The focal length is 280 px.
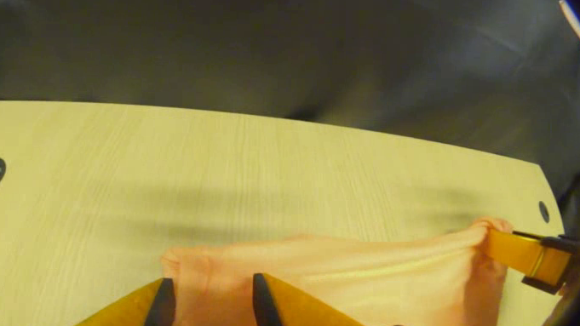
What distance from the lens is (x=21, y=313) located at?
0.106 meters

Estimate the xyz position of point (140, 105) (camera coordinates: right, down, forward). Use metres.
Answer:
(-0.178, -0.082, 0.288)

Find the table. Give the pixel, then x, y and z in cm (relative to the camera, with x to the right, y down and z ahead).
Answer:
(74, 187), at (-20.5, 3.0, 20.3)

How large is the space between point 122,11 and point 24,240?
27.2cm

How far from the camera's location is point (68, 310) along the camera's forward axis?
0.131 meters

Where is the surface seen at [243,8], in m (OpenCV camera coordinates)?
(-0.033, -0.165, 0.216)

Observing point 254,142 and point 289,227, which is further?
point 254,142

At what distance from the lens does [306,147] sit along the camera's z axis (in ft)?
1.038

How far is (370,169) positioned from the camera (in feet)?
1.049

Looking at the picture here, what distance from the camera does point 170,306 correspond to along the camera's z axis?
108 millimetres

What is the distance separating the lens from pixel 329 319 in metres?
0.099

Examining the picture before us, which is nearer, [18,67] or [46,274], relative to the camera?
[46,274]

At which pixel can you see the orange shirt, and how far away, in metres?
[346,272], 0.198 metres

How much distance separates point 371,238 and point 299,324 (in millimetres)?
177

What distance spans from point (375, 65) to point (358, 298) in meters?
0.268

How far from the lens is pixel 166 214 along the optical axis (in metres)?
0.217

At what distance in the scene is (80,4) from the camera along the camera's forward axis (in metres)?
0.163

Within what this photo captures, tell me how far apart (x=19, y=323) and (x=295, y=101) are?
1.287 feet

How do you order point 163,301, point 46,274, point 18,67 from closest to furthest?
point 163,301
point 46,274
point 18,67
